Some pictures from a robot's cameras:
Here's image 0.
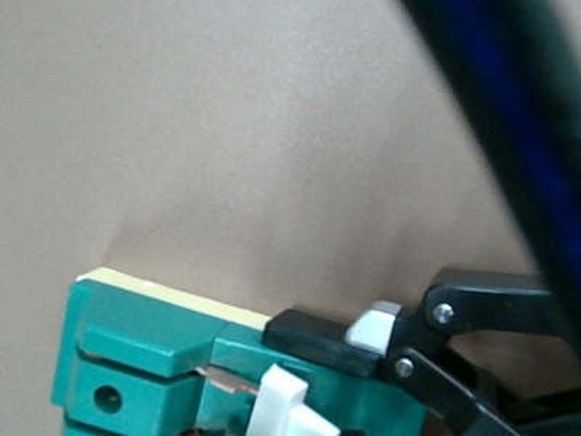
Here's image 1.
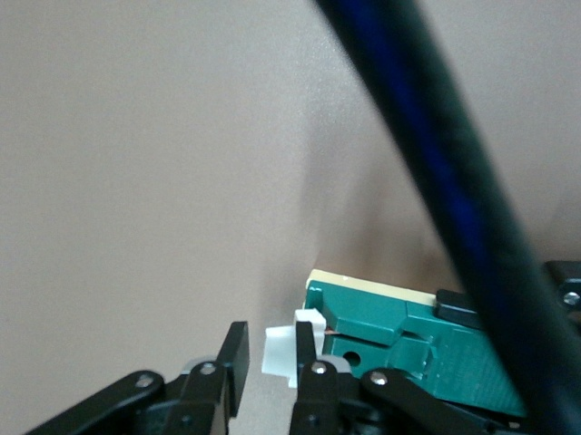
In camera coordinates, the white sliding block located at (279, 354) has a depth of 14.6 cm.
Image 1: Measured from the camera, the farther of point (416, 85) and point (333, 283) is point (333, 283).
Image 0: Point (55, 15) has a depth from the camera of 19.3 cm.
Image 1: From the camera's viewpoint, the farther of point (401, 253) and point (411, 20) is point (401, 253).
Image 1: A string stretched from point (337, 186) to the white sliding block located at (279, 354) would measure 9.2 cm.
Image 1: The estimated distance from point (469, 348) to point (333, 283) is 7.2 cm.
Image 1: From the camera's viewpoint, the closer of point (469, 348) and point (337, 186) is point (469, 348).
